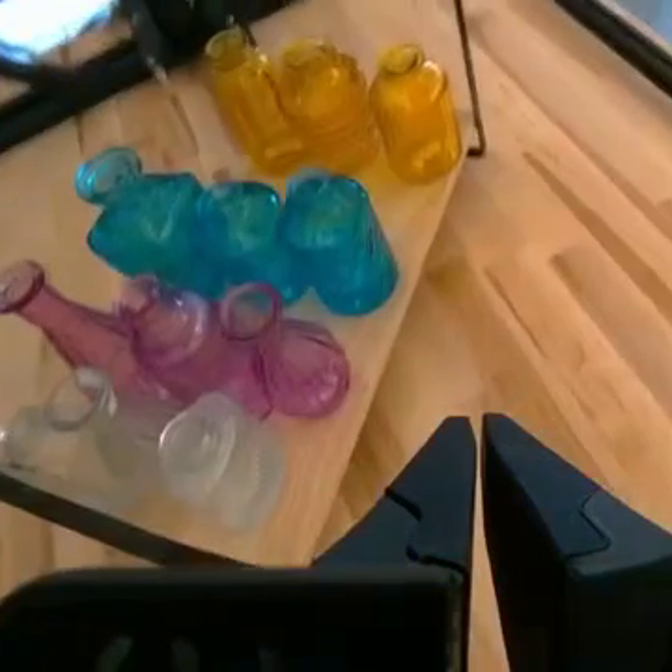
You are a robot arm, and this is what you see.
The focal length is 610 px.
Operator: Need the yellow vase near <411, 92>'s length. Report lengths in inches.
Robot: 4
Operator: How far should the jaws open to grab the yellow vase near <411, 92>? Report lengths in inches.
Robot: 2
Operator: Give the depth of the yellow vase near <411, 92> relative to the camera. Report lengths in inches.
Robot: 17
